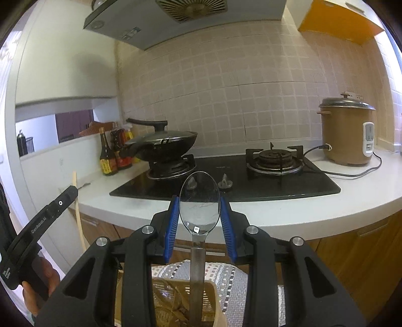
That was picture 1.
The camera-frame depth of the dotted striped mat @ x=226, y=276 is 25 centimeters.
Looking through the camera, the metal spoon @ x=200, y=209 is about 12 centimeters away.
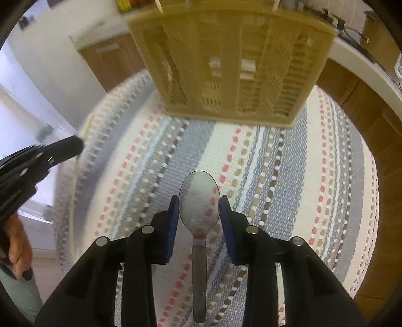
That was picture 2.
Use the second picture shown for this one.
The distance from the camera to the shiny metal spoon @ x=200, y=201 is 16 centimeters.
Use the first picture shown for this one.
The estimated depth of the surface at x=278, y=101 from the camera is 68 centimeters.
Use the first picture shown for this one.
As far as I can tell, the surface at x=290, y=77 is 61 centimeters from the camera.
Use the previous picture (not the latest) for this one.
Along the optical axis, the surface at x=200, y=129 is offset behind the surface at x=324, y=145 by 39 centimeters.
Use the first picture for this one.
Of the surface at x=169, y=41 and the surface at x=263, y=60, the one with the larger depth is the surface at x=169, y=41.
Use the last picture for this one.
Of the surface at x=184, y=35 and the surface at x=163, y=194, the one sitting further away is the surface at x=163, y=194.
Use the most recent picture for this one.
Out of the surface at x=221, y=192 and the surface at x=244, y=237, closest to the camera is the surface at x=244, y=237.
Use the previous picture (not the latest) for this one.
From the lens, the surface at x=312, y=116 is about 64 centimeters away.
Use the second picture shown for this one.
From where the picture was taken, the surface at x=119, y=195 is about 18 centimeters away.
